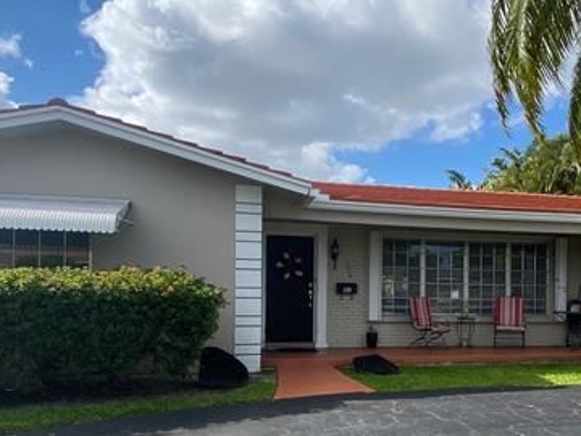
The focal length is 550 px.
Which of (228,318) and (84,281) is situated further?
(228,318)

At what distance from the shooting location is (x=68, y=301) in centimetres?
851

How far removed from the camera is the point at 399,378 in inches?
414

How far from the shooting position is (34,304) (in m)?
8.41

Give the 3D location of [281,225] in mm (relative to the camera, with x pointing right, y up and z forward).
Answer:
(-179, -285, 14416)

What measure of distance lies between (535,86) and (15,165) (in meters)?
9.05

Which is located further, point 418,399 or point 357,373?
point 357,373

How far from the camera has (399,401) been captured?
339 inches

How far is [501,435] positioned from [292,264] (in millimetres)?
8368

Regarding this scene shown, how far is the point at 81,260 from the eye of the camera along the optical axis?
35.8 feet

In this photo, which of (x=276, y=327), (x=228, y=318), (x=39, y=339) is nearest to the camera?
(x=39, y=339)

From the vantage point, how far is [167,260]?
35.7ft

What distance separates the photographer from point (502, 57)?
6891 mm

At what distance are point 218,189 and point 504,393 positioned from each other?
6547mm

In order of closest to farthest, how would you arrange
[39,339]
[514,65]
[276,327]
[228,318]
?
[514,65] < [39,339] < [228,318] < [276,327]

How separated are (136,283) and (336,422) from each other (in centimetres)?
382

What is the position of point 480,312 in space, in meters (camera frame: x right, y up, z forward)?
(5.35, -2.71, 14.92)

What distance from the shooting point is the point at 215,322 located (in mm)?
9350

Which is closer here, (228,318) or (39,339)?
(39,339)

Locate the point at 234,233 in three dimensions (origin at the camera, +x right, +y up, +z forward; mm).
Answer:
(-1047, -378, 11007)

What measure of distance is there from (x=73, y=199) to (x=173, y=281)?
2923mm

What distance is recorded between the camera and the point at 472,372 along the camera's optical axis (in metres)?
11.1

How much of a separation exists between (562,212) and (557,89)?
7.21 meters
